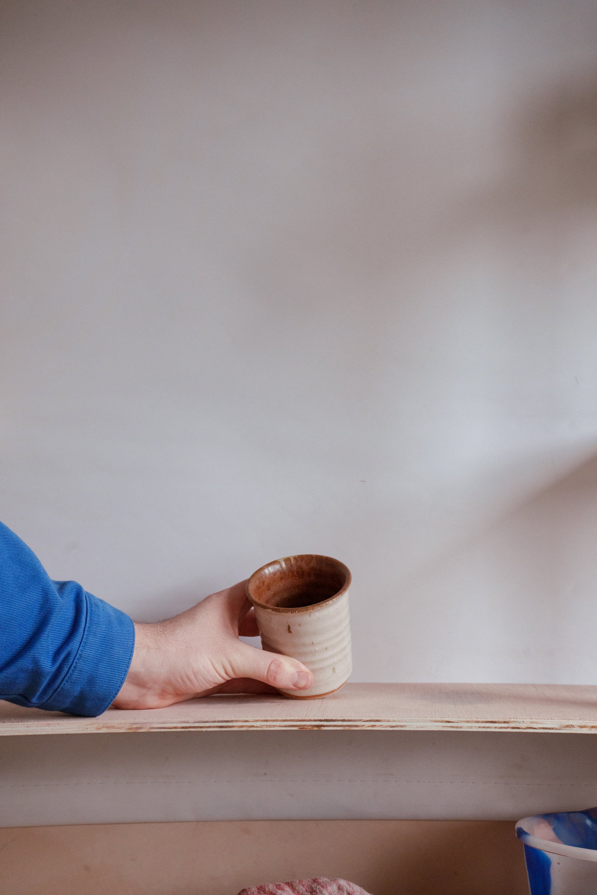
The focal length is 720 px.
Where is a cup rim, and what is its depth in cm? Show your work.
Pixel: (298, 608)
Opposite edges: (246, 594), (352, 577)
Apparent span = √((352 - 246)² + (594 - 577)²) = 107 px
Physical span ≈ 8.3 cm
Distance = focal length × physical span / apparent span = 720 × 8.3 / 107 = 55.9 cm
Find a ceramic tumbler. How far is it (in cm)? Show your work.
Pixel: (306, 618)
Opposite edges: (285, 556), (331, 691)
Apparent span = √((331 - 285)² + (691 - 556)²) = 143 px
Physical span ≈ 11.5 cm
Distance = focal length × physical span / apparent span = 720 × 11.5 / 143 = 57.9 cm
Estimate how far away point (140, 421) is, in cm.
73.8
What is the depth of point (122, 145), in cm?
72.1
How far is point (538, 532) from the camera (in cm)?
69.5
